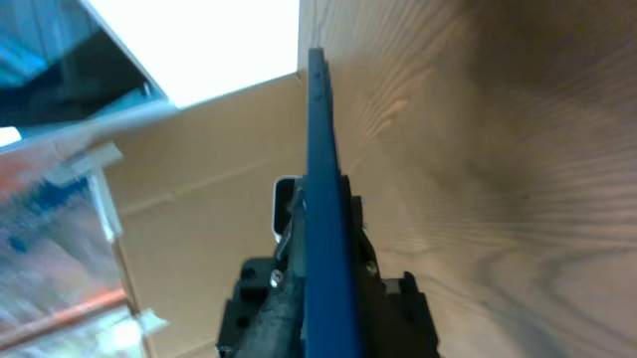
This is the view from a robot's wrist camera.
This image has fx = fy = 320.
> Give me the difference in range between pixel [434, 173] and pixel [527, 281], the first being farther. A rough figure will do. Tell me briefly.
by 9 centimeters
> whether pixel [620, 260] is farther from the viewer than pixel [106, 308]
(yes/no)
no
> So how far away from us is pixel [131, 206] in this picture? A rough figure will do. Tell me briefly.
Maybe 80 centimeters.
